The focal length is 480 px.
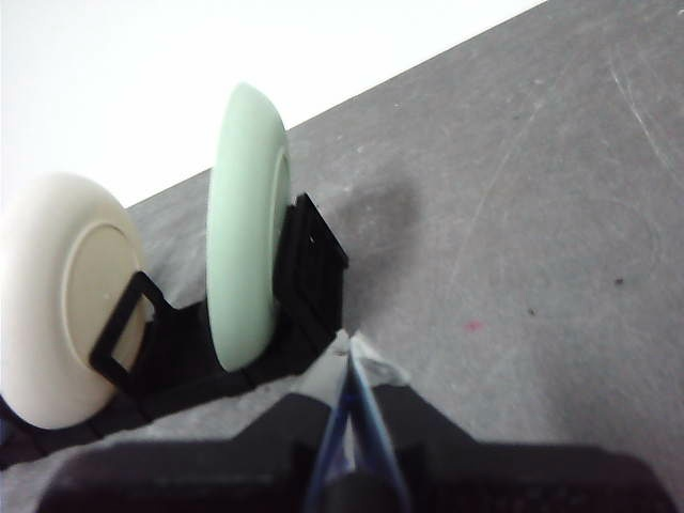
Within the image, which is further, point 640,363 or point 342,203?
point 342,203

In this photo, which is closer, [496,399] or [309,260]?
[496,399]

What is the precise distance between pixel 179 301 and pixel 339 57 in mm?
429

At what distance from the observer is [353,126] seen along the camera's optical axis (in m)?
0.659

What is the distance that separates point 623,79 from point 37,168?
0.887 metres

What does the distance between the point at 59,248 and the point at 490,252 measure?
0.303 meters

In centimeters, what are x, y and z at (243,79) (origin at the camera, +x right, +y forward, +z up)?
(-16.5, 74.1, 26.9)

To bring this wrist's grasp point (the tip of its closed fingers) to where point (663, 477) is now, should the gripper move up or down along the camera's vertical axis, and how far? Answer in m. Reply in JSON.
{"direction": "down", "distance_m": 0.070}

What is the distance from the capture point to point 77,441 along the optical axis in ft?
1.363

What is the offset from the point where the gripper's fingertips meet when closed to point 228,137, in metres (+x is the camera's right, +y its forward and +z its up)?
(-0.067, 0.132, 0.091)

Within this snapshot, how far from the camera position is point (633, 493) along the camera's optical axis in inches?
2.10

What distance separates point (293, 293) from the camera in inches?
12.08

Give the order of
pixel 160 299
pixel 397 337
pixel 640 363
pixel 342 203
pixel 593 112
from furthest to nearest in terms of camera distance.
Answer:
pixel 342 203 > pixel 160 299 > pixel 593 112 > pixel 397 337 > pixel 640 363

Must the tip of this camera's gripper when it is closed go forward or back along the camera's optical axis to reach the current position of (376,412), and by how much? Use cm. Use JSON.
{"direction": "back", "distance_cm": 4.5}

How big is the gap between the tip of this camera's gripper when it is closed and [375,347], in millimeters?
211

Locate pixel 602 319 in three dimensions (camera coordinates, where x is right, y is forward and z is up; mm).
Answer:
(143, 275, -36)

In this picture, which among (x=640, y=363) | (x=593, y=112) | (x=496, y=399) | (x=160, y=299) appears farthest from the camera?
(x=160, y=299)

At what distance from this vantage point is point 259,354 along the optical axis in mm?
318

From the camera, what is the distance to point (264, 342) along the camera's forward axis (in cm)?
31.2

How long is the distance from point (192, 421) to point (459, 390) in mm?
211

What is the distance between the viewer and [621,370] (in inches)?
9.78

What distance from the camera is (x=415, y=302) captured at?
1.165ft

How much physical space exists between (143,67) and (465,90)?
0.485 meters

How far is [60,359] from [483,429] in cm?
27.8

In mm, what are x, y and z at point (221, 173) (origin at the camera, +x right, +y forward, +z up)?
(-69, 257, 43)

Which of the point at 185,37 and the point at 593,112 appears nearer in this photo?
the point at 593,112

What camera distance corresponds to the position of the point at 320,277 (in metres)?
0.366
